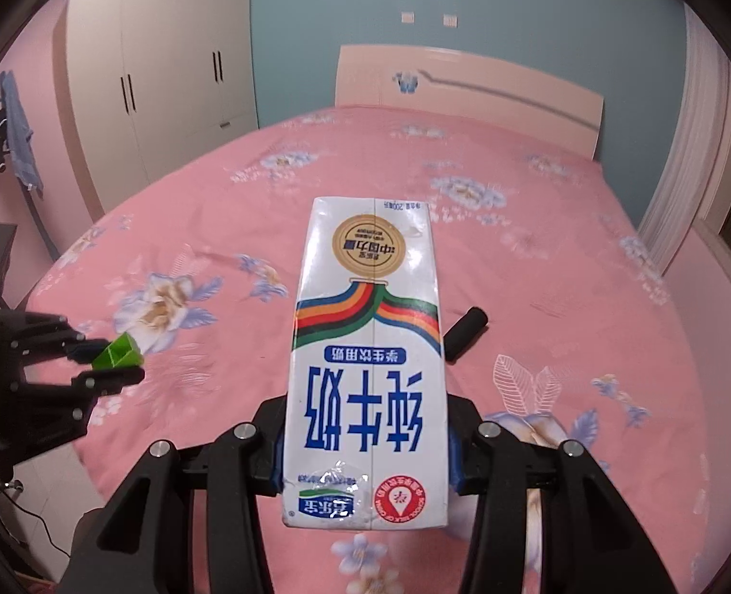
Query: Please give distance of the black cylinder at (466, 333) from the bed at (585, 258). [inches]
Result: ~17.2 inches.
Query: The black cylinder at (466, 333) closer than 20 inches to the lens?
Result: Yes.
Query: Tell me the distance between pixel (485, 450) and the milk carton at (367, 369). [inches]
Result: ~1.7 inches.
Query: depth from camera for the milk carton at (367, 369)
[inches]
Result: ~3.4 inches.
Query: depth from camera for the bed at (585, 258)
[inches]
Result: ~21.4 inches.
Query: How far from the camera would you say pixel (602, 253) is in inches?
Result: ~22.4 inches.
